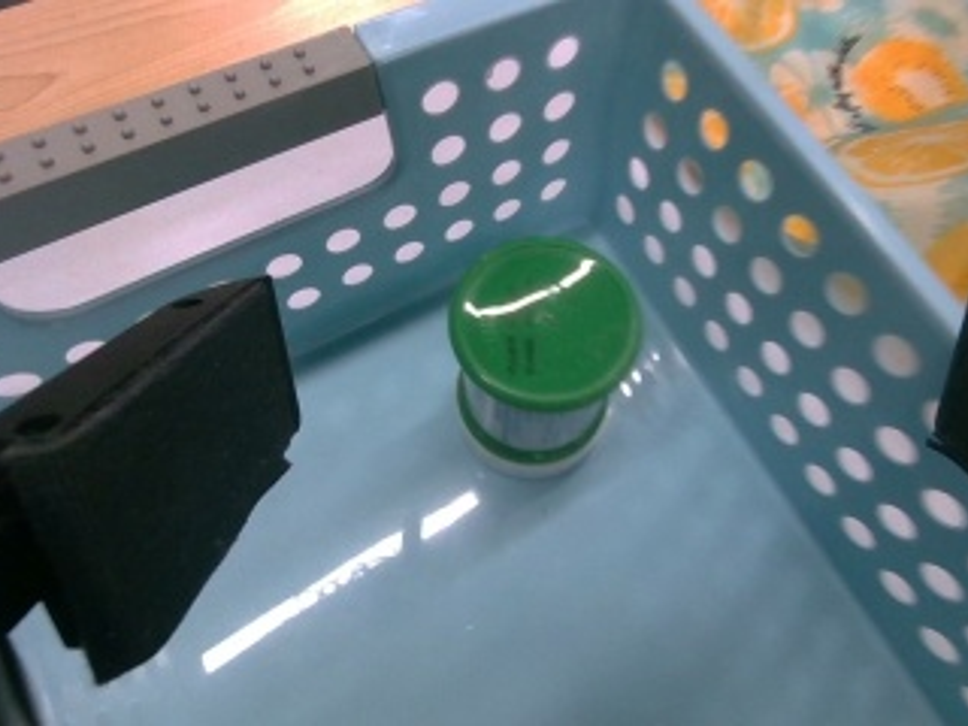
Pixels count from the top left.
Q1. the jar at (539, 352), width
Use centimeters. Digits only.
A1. 3.7

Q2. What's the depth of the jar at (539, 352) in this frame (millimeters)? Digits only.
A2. 132

